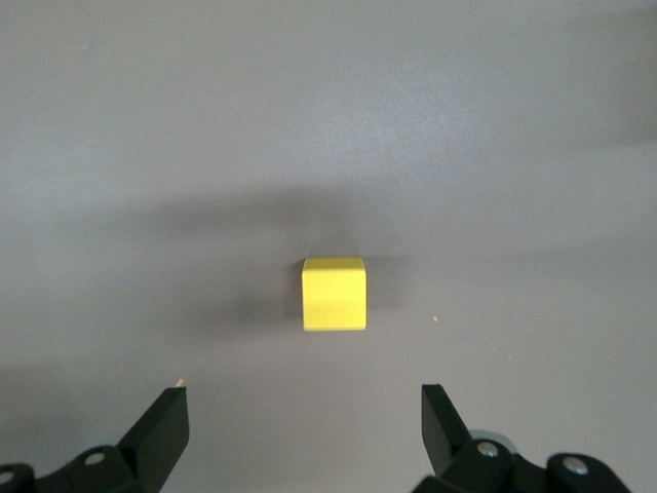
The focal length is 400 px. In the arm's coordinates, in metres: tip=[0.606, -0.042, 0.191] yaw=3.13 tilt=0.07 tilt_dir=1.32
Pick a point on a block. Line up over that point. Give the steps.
Block: at (333, 294)
Going straight down, the gripper lands at: (318, 290)
Gap right in the picture ~ 0.012 m
Gap up in the picture ~ -0.003 m
Picture right, in the arm's axes = (cos(yaw), sin(yaw)) = (cos(3.13), sin(3.13)) = (-1.000, 0.012)
Picture up, in the arm's axes = (-sin(yaw), cos(yaw)) = (-0.012, -1.000)
Move = gap right * picture right + gap up * picture up = 0.012 * (-1.000, 0.012) + (-0.003) * (-0.012, -1.000) = (-0.012, 0.003) m
New position = tip + move = (0.606, -0.042) + (-0.012, 0.003) = (0.594, -0.039) m
Length of the move = sqrt((-0.012)**2 + 0.003**2) = 0.012 m
Already lined up (within 0.02 m)? 0.012 < 0.02, so yes
